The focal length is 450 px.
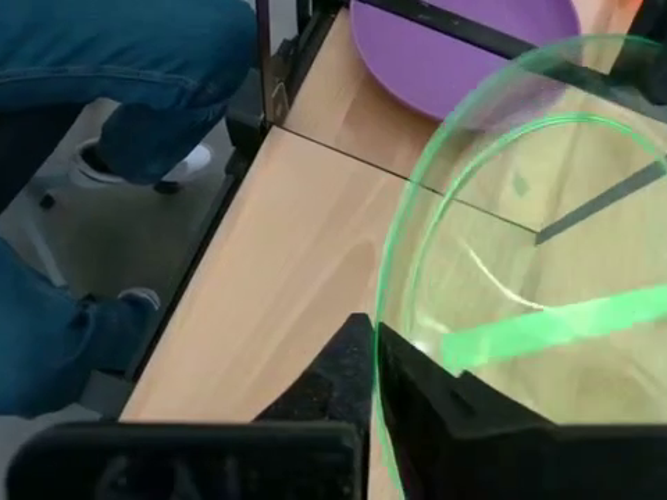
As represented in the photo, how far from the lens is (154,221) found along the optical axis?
1.089 meters

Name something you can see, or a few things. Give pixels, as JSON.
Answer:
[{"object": "green plate", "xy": [559, 278]}]

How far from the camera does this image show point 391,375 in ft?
0.278

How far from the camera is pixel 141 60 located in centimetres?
57.5

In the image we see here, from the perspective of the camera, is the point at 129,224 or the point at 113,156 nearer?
the point at 113,156

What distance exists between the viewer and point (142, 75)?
0.585 metres

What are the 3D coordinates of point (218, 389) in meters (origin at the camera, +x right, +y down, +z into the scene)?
(-0.068, 0.083, 0.265)

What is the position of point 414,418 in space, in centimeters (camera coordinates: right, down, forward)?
(1.3, 2.6, 7.0)

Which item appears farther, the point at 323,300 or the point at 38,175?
the point at 38,175

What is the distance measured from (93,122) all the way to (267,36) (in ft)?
3.120

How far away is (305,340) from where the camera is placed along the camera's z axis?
27.7cm

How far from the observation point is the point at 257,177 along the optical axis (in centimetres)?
30.2

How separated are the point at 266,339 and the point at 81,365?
35.6 cm

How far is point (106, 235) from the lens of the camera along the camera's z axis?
1.067 metres

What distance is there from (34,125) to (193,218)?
1.516 feet

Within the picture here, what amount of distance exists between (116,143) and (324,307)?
2.302 feet

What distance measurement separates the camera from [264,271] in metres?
0.287

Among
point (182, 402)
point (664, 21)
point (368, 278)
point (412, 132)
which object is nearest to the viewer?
point (664, 21)
